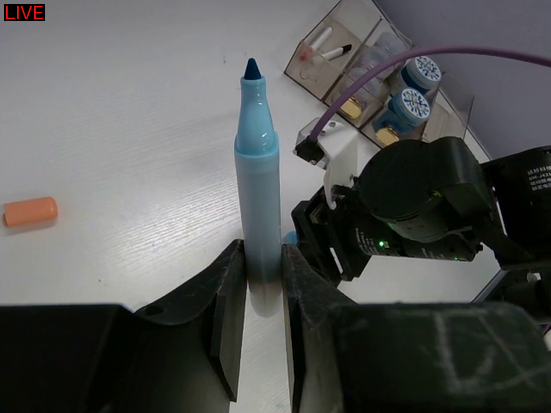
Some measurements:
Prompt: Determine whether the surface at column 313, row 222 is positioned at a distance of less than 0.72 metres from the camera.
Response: Yes

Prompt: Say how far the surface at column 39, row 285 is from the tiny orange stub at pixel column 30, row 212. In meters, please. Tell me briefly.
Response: Around 0.068 metres.

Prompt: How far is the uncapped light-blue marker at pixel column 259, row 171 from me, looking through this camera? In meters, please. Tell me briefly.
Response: It's about 0.107 metres away.

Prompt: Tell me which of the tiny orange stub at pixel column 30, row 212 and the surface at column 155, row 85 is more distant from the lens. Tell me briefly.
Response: The surface at column 155, row 85 is further.

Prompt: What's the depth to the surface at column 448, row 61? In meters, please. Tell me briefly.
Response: Close to 0.743 metres.

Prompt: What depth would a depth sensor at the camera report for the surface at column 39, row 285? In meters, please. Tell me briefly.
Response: Roughly 0.304 metres.

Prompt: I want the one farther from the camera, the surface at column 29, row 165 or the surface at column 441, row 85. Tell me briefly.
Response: the surface at column 441, row 85

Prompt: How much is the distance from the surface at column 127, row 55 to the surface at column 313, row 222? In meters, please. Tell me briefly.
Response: Around 0.339 metres, point to point.

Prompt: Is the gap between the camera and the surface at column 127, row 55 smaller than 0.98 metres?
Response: Yes

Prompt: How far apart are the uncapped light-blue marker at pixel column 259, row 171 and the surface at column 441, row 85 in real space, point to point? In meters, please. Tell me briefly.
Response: 0.810 metres

